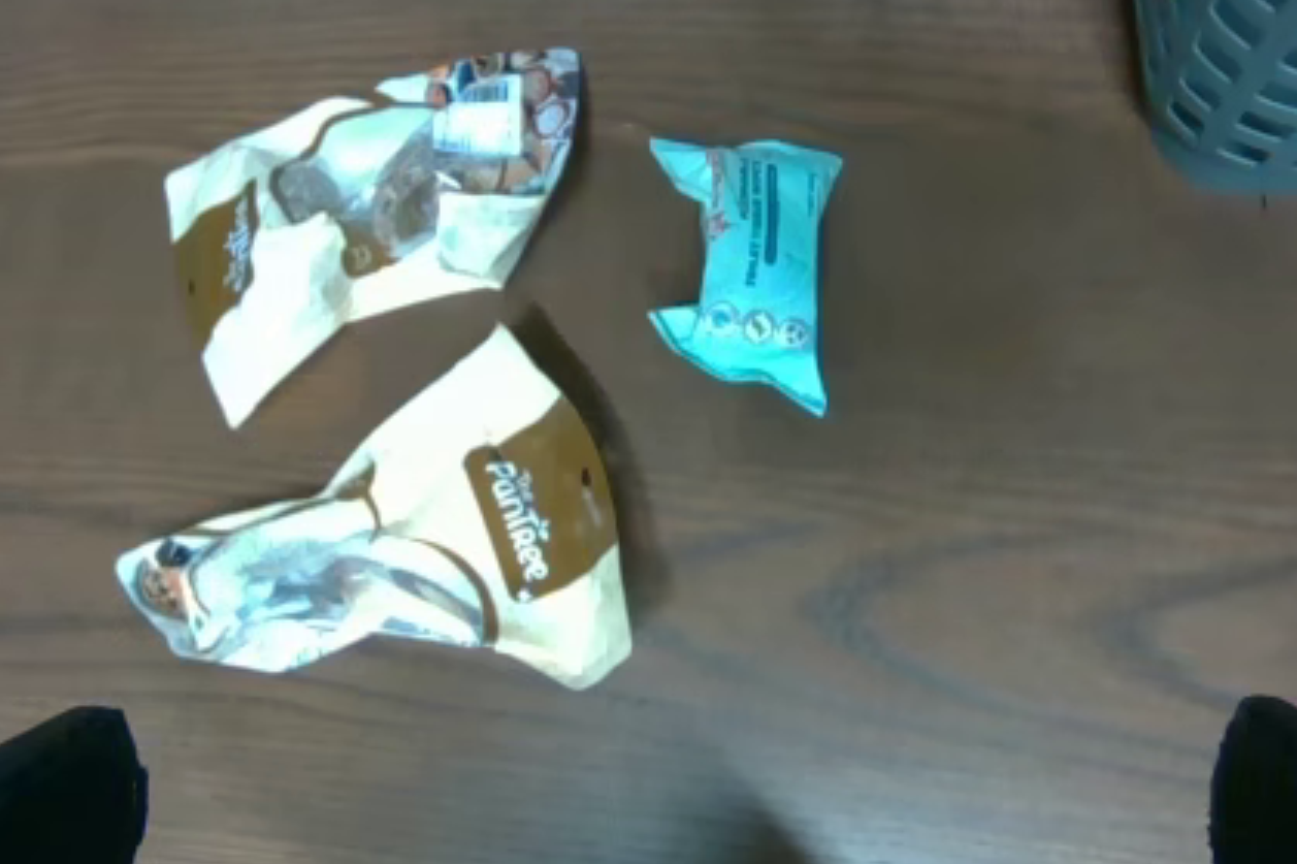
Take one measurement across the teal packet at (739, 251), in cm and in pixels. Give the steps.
True size ≈ 10.2 cm
Edges: (731, 383), (746, 148)
Size in the image = √((746 − 731)² + (383 − 148)²) = 235 px
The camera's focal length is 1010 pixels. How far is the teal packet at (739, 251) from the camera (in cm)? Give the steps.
Distance = focal length × true size / size in the image = 1010 × 10.2 / 235 = 43.8 cm
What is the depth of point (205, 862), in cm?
43.8
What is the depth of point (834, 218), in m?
0.455
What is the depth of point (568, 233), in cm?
47.8
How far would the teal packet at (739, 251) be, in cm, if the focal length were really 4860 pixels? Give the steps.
Distance = focal length × true size / size in the image = 4860 × 10.2 / 235 = 210.9 cm
